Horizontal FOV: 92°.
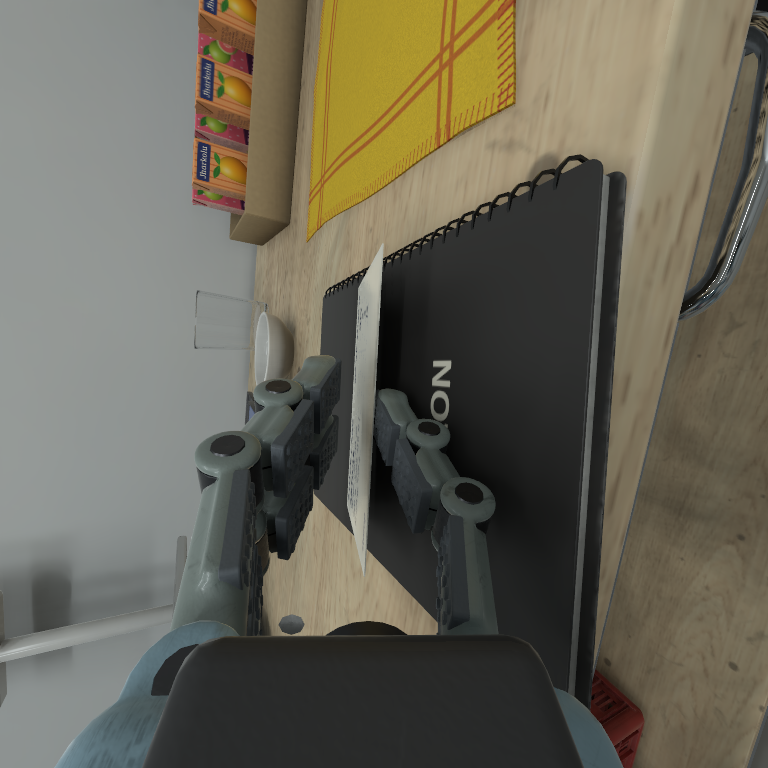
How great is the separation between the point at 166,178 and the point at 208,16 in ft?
0.819

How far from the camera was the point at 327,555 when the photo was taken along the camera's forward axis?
0.918 feet

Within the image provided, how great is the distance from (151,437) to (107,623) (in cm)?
29.1

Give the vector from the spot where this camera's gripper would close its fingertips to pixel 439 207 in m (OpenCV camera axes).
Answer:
(0.037, -0.093, 0.023)

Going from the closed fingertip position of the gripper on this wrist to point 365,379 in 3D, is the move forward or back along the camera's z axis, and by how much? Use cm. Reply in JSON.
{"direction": "forward", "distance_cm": 2.0}

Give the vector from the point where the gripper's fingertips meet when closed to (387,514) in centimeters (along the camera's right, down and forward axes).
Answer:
(1.3, 4.9, 3.1)

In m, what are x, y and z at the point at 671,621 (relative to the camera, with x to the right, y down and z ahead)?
(0.498, 0.411, 0.636)

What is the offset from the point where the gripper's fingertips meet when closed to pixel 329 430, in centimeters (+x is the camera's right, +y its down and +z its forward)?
(-1.0, 0.5, -0.3)

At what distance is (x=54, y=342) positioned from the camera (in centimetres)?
54.9

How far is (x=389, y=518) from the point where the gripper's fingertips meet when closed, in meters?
0.060

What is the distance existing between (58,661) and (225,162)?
33.48 inches

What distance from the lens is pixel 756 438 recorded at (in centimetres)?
54.9

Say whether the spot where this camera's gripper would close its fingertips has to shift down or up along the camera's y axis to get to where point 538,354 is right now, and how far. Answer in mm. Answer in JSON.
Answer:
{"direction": "up", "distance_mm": 21}

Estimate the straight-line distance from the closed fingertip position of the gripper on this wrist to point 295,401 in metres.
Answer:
0.037

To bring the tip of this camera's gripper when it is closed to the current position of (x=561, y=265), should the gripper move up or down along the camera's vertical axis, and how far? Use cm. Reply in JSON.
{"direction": "up", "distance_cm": 4.5}

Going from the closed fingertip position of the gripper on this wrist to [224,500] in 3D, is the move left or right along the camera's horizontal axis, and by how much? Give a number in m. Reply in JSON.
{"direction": "left", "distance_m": 0.021}

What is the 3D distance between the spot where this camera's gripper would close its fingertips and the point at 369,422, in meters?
0.006

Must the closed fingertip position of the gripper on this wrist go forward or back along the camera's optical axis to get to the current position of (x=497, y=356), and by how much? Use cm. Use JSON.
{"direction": "back", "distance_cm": 2.8}

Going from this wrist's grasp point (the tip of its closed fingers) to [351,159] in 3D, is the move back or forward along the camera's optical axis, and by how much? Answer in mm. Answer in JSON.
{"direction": "forward", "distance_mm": 118}

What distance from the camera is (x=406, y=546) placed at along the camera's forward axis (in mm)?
160
